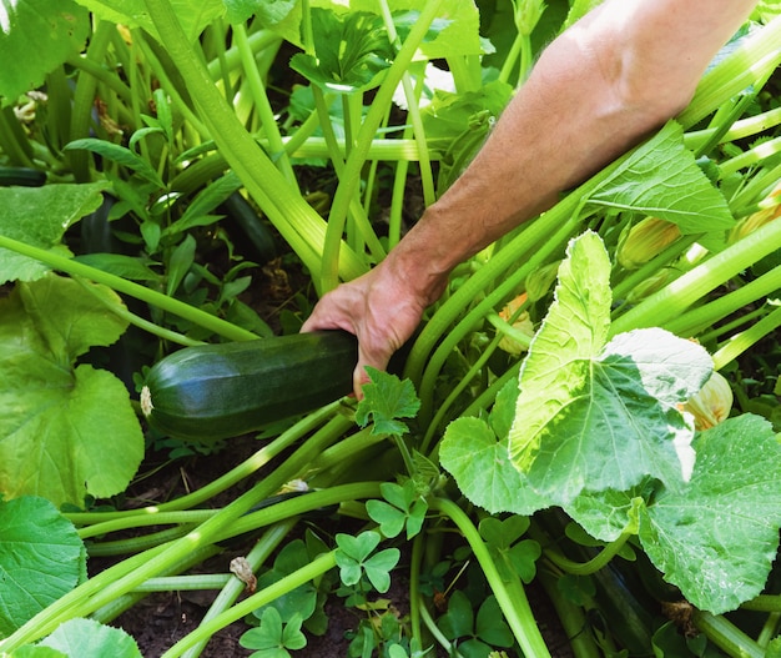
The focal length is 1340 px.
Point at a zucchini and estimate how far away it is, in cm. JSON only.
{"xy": [246, 383], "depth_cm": 135.7}
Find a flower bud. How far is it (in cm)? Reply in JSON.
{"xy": [645, 241], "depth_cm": 130.2}
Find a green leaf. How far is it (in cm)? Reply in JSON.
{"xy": [600, 392], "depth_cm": 110.1}
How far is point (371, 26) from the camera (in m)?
1.32
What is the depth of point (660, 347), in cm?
109.1
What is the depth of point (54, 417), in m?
1.49
